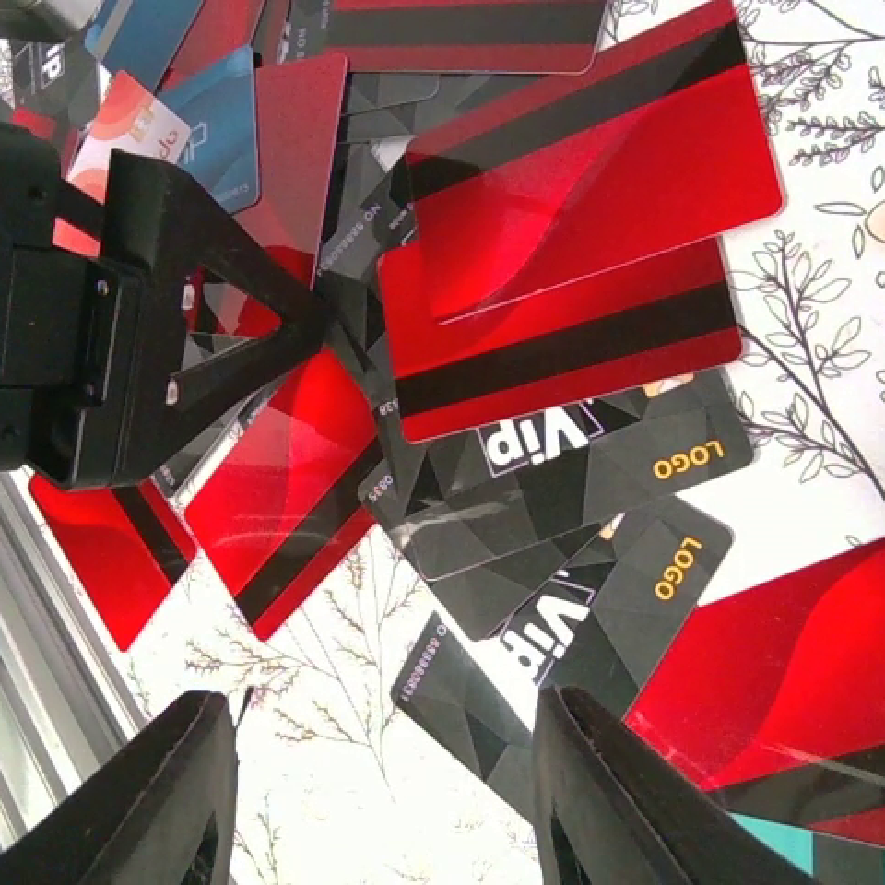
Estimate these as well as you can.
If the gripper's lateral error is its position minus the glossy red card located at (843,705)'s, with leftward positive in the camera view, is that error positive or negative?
positive

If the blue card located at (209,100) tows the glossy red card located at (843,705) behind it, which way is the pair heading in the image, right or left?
left

